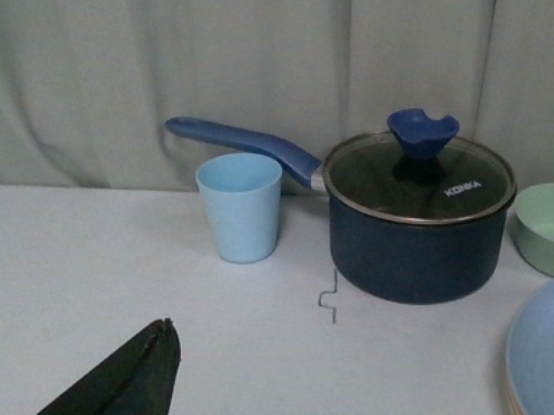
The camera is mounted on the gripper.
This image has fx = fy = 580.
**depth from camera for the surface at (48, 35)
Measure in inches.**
22.4 in or so.

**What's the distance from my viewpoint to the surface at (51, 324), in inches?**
Close to 19.8 in.

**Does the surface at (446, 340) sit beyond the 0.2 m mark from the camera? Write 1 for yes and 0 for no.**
1

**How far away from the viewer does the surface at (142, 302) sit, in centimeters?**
That's 51.6 cm.

